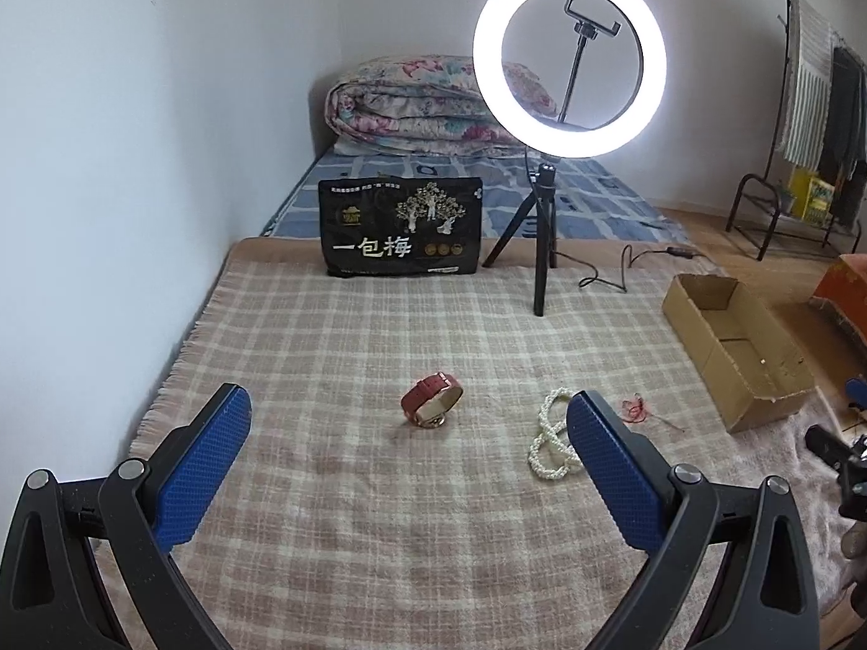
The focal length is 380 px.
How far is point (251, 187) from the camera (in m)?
0.694
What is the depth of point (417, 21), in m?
1.331
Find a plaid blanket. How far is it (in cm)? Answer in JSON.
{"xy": [353, 531], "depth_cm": 26.4}
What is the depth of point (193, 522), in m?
0.066
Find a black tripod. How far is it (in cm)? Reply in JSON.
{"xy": [543, 190], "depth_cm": 48.9}
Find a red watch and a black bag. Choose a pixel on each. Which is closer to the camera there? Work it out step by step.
Red watch: pixel (426, 405), depth ≈ 34.3 cm
Black bag: pixel (380, 226), depth ≈ 54.8 cm
Comparison: 34.3 < 54.8
Answer: red watch
